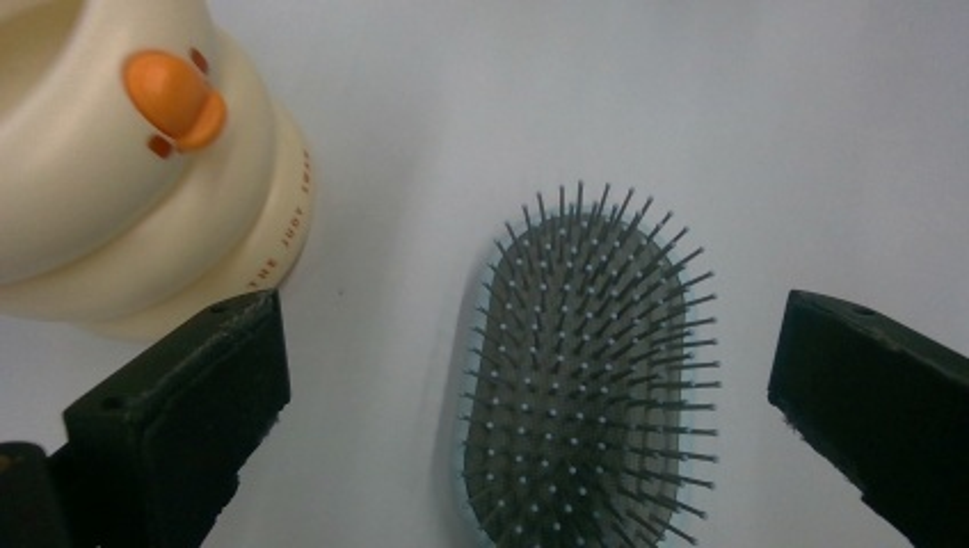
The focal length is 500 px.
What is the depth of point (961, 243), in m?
0.18
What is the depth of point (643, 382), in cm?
14.1
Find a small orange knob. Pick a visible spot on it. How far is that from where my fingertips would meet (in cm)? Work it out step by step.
Where the fingertips would meet: pixel (526, 307), depth ≈ 11.4 cm
Small orange knob: pixel (177, 99), depth ≈ 10.5 cm
Ahead = object depth - fingertip depth = 10.5 - 11.4 = -0.9 cm
Right of the fingertips ≈ -7.5 cm
Down from the fingertips ≈ -4.5 cm
Total distance = √(ahead² + right² + down²) = √((-0.9)² + (-7.5)² + (-4.5)²) = 8.8 cm
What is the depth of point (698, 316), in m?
0.18
